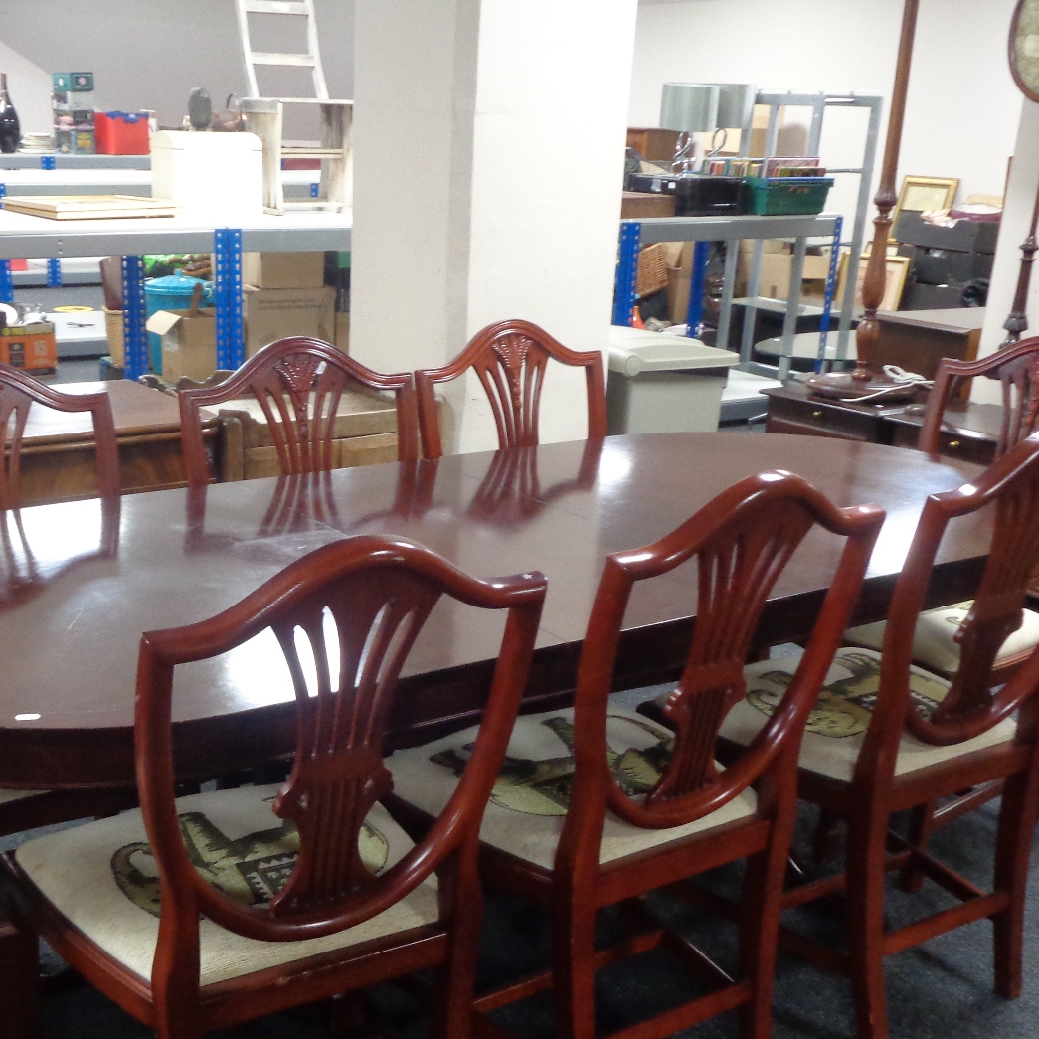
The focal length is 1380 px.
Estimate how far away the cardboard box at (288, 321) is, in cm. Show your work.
Opposite edges: (243, 318), (335, 318)
Physical size: about 38.7 cm
Size in the image = 335 - 243 = 92 px
Distance from the camera = focal length * physical size / size in the image = 1380 * 38.7 / 92 = 580.5 cm
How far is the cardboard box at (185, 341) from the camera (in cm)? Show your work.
Opposite edges: (175, 312), (175, 381)
Physical size: about 29.7 cm
Size in the image = 381 - 312 = 69 px
Distance from the camera = focal length * physical size / size in the image = 1380 * 29.7 / 69 = 594.0 cm
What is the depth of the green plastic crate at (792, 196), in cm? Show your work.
Opposite edges: (741, 196), (827, 196)
Physical size: about 34.8 cm
Size in the image = 827 - 741 = 86 px
Distance from the camera = focal length * physical size / size in the image = 1380 * 34.8 / 86 = 558.4 cm
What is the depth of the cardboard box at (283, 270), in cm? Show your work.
Opposite edges: (242, 271), (324, 269)
Physical size: about 34.2 cm
Size in the image = sqrt((324 - 242)^2 + (271 - 269)^2) = 82 px
Distance from the camera = focal length * physical size / size in the image = 1380 * 34.2 / 82 = 575.6 cm
